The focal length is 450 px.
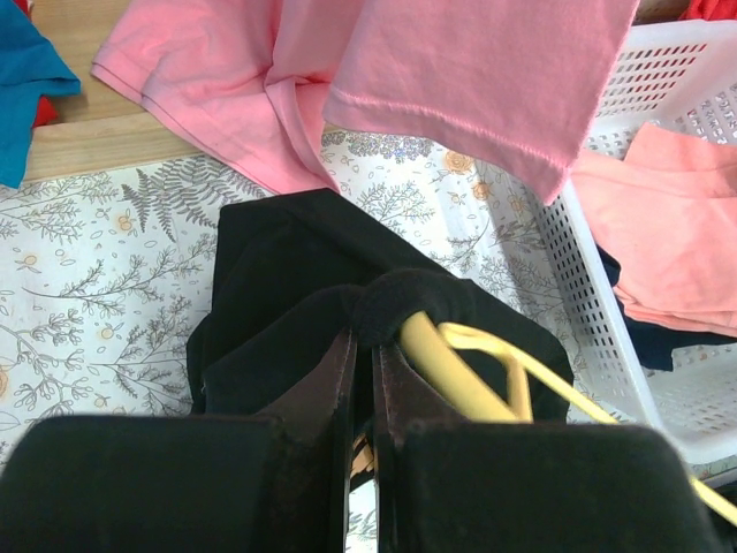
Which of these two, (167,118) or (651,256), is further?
(651,256)

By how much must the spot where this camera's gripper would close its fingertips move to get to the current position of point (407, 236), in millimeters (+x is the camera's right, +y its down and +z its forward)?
(38, -63, 281)

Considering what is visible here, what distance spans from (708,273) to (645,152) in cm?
15.2

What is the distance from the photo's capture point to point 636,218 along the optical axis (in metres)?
0.421

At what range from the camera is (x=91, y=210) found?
389 mm

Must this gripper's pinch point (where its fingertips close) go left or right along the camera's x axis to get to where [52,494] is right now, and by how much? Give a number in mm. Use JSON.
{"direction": "left", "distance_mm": 18}

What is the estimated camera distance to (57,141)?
0.346m

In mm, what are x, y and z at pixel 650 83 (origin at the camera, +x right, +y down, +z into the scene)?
(286, -204, 452)

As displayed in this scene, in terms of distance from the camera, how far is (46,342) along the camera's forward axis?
0.359 metres

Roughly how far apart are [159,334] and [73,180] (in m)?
0.161

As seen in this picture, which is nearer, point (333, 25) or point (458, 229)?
point (333, 25)

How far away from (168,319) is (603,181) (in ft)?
1.380

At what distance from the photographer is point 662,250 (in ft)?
1.363

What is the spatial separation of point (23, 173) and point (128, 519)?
416 millimetres

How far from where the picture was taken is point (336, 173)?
17.09 inches

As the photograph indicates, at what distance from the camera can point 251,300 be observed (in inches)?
14.02

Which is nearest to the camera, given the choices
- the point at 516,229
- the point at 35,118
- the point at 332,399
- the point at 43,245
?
the point at 332,399

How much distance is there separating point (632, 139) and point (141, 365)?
546mm

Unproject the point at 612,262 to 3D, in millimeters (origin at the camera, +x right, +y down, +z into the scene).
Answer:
(185, -16, 342)

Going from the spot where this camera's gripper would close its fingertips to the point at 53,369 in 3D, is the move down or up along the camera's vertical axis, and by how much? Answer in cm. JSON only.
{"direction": "down", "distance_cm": 5.0}

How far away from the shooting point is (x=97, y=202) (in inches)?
15.40

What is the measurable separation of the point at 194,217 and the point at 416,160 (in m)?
0.220

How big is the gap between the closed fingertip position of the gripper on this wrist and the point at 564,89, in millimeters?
131

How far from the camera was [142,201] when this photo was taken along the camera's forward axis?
15.66 inches

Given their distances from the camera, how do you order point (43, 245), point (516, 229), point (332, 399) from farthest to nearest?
point (516, 229) > point (43, 245) > point (332, 399)

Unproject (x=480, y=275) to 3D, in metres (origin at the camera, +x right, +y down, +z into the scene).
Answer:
(0.106, -0.007, 0.433)

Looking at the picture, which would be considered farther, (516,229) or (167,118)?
(516,229)
